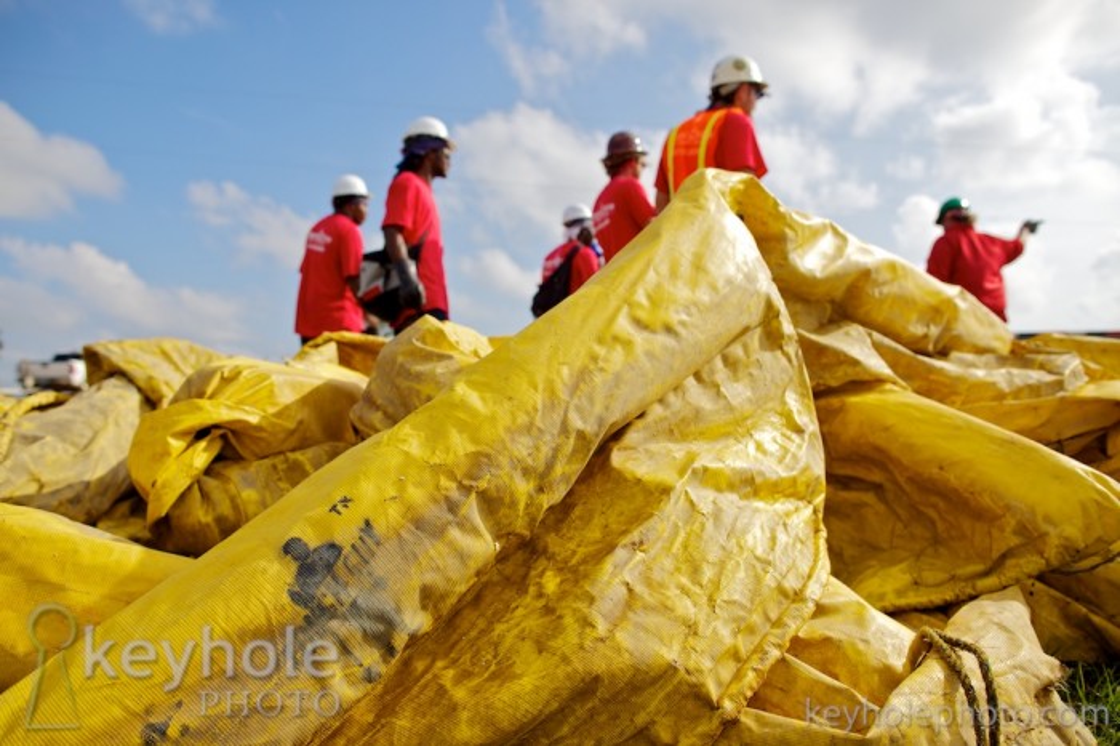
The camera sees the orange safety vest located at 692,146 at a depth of 4.68 meters.
